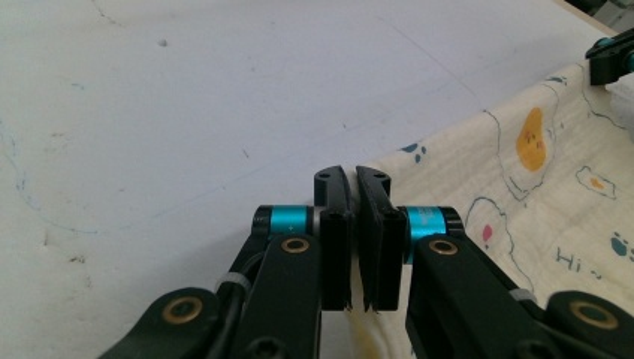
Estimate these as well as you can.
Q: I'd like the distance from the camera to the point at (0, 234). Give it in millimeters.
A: 124 mm
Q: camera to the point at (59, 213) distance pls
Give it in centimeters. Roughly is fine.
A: 13 cm
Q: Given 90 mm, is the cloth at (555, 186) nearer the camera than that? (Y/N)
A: N
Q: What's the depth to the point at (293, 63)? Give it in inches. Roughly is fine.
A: 9 in
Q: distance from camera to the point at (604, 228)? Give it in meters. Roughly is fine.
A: 0.20 m
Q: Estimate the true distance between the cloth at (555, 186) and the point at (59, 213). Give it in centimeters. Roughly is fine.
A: 28 cm
